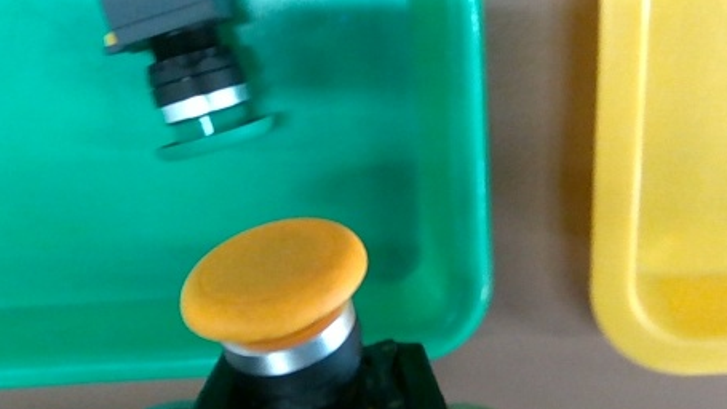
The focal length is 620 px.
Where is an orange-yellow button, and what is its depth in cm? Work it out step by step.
Location: (280, 278)
Edges: (186, 282), (360, 282)
Apparent span = 360 - 186 = 174 px
True span ≈ 3.6 cm
Distance = focal length · true span / apparent span = 620 · 3.6 / 174 = 12.8 cm
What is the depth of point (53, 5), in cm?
20.9
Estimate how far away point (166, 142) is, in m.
0.22
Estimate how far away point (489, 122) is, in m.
0.22
